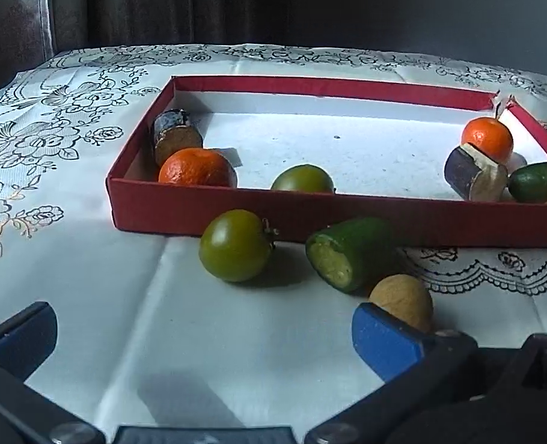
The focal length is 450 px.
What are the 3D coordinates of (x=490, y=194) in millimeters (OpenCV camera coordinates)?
(143, -16, 268)

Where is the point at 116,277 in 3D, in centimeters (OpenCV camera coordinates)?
(-7.7, 2.8, 21.1)

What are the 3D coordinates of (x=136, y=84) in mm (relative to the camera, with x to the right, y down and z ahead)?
(-148, -151, 457)

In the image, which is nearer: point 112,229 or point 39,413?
point 39,413

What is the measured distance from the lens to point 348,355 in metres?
0.18

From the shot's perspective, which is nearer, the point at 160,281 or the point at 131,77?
the point at 160,281

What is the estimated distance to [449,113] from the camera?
1.256ft

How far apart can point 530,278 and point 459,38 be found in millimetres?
1097

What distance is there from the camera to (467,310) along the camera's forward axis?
0.673 ft

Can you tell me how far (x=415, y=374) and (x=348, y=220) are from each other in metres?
0.15

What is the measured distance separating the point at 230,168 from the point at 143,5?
63.8 centimetres

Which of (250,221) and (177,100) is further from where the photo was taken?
(177,100)

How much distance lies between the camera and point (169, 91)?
356 millimetres

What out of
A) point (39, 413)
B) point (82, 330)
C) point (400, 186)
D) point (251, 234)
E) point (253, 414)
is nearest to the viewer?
point (39, 413)

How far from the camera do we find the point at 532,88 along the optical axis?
0.55 meters

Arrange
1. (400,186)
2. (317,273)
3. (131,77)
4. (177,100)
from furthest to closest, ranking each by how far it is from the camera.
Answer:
1. (131,77)
2. (177,100)
3. (400,186)
4. (317,273)

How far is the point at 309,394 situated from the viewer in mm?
164

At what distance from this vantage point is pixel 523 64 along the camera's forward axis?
1064 mm

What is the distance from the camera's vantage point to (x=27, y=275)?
204mm

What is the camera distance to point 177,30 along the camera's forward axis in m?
0.83

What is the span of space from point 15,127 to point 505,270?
0.41 m

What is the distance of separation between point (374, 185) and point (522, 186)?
11.2 cm

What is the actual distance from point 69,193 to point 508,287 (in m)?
0.27
